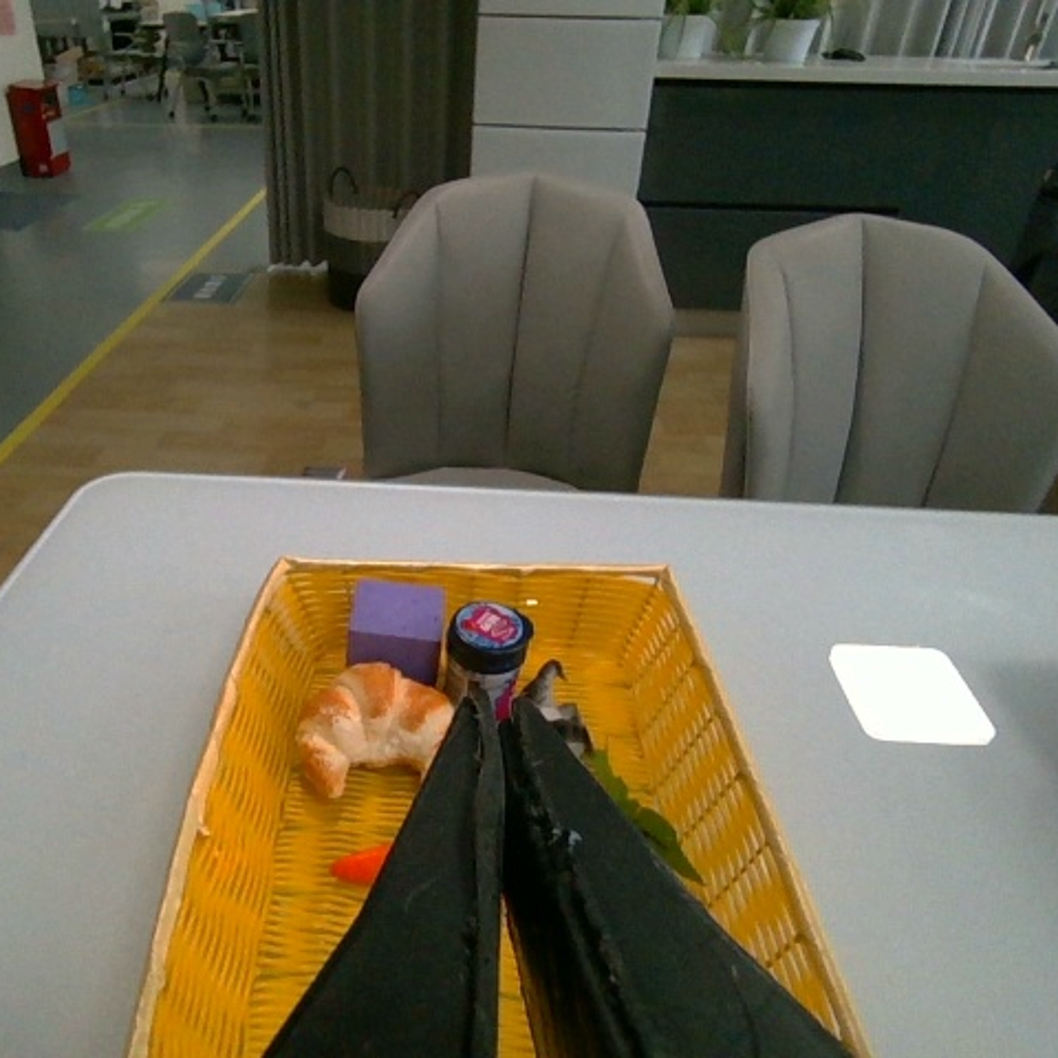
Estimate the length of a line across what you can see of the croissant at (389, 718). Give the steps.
Physical size ≈ 9.1 cm
Endpoints: (299, 744), (447, 702)
Size in pixels = √((447 − 299)² + (744 − 702)²) = 154 px
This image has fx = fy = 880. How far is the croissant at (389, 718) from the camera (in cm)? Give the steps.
Depth = focal length × physical size ÷ size in pixels = 880 × 9.1 ÷ 154 = 52.0 cm
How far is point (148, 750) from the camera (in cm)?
55.7
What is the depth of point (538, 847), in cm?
7.7
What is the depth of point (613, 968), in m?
0.061
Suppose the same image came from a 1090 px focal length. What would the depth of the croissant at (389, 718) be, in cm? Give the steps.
Depth = focal length × physical size ÷ size in pixels = 1090 × 9.1 ÷ 154 = 64.4 cm
